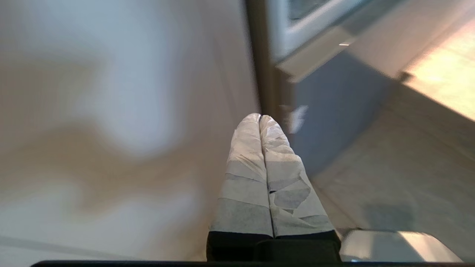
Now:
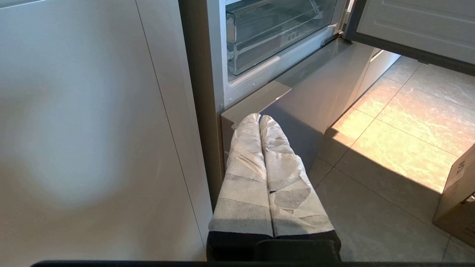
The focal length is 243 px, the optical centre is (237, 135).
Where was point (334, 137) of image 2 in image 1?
[406, 82]
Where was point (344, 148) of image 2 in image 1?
[417, 95]
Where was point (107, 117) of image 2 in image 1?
[162, 77]
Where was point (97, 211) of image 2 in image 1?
[161, 165]
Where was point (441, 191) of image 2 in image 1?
out of view
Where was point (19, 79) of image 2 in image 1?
[76, 46]
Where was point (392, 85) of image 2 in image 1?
out of view
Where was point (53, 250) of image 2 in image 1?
[129, 196]
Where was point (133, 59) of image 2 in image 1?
[182, 11]
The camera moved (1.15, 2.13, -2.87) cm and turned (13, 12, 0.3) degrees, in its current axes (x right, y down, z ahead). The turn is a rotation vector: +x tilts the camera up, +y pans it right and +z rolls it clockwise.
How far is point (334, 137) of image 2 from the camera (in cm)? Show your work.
Match in image 1: (406, 82)
Lens distortion: small
With the camera's turn undone = (406, 82) rotated by (-13, -12, -0.3) degrees = (336, 140)
Shift in y = 140 - 137 = 3 px, too small to triangulate
Estimated depth ~ 157.2 cm
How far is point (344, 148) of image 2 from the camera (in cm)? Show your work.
Match in image 1: (417, 95)
Lens distortion: small
With the camera's turn undone = (417, 95) rotated by (-13, -12, -0.3) degrees = (346, 151)
Shift in y = 151 - 148 = 3 px, too small to triangulate
Estimated depth ~ 151.0 cm
